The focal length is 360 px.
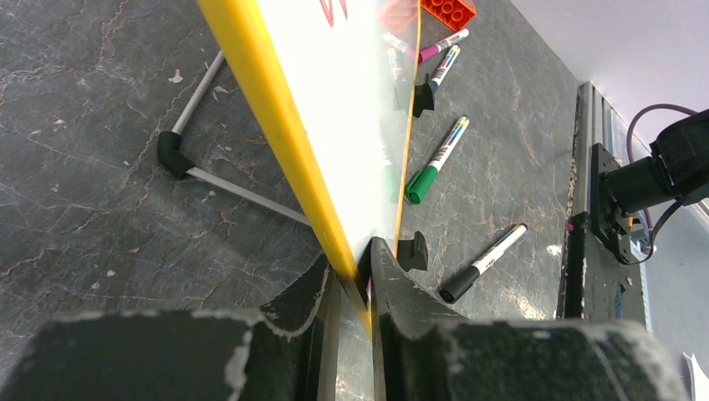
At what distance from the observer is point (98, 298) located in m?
0.15

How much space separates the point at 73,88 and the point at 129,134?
34 millimetres

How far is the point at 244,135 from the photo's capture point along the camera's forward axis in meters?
0.22

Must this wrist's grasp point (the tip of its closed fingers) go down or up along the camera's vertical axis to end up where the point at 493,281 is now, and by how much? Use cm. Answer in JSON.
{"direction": "down", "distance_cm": 4.7}

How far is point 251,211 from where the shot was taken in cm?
20.5

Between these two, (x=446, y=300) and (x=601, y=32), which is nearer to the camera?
(x=446, y=300)

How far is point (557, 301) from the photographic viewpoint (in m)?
0.34

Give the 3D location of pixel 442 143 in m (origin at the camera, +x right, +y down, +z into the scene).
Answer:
(0.076, -0.055, 0.337)

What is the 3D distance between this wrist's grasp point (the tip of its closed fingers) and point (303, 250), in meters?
0.07

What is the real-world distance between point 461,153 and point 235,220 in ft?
0.75

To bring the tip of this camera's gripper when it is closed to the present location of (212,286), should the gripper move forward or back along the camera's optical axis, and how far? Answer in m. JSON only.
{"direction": "forward", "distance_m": 0.029}

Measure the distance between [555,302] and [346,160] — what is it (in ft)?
1.07

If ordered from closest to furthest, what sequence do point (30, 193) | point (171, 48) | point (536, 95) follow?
point (30, 193)
point (171, 48)
point (536, 95)

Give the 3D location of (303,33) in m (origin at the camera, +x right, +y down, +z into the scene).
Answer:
(-0.010, -0.029, 0.062)

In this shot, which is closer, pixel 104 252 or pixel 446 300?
pixel 104 252

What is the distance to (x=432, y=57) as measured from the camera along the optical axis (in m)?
0.38

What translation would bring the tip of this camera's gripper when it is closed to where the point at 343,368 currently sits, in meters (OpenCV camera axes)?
(-0.007, 0.073, 0.049)

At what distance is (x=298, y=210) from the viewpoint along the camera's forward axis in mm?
222

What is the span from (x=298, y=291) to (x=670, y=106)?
826 mm

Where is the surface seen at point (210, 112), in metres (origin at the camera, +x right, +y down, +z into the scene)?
(-0.090, -0.054, 0.216)

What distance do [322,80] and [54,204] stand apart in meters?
0.15

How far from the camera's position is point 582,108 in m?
0.62

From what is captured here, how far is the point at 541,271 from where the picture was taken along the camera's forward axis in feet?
1.14

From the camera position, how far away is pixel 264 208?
211mm

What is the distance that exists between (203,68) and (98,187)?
0.10 meters

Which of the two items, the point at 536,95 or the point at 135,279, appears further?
the point at 536,95

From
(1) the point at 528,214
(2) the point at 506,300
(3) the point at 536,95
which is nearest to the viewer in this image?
(2) the point at 506,300
